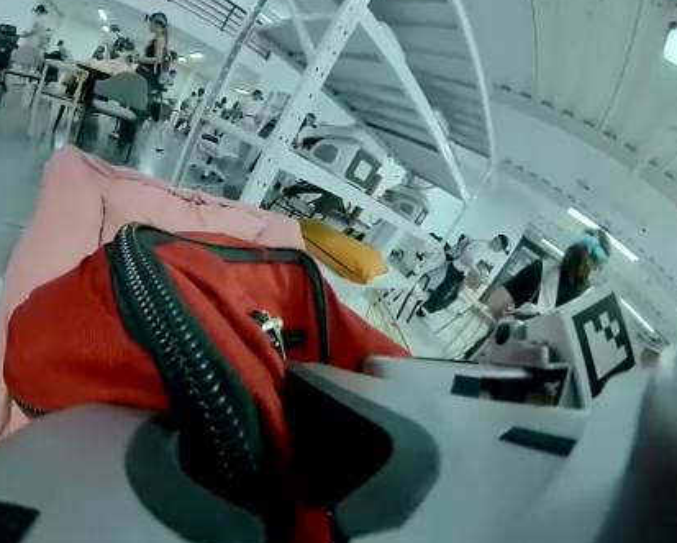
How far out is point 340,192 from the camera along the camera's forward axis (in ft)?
2.54

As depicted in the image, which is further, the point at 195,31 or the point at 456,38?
the point at 195,31

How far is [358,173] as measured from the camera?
1055 millimetres

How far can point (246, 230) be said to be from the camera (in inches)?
21.72

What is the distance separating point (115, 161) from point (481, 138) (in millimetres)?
2978

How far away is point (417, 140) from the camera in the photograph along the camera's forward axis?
3.973 feet

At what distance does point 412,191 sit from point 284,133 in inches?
64.99

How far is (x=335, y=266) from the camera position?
113.6 cm

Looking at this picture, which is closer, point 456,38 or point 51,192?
point 51,192

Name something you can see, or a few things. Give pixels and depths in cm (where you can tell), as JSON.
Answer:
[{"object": "pink seat", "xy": [79, 212], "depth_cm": 27.8}, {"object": "backpack", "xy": [107, 335]}]

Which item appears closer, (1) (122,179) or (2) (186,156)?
(1) (122,179)

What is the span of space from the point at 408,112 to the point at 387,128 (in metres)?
0.42

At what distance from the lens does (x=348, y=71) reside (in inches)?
31.27

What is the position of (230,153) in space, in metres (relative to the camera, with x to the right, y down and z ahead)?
(-1.174, -1.334, 2.380)

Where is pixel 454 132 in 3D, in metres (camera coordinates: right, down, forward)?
(0.951, -1.029, 1.736)

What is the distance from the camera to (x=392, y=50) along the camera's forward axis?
1.774 feet

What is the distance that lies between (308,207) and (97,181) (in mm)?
1563

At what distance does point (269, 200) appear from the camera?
1.82 metres
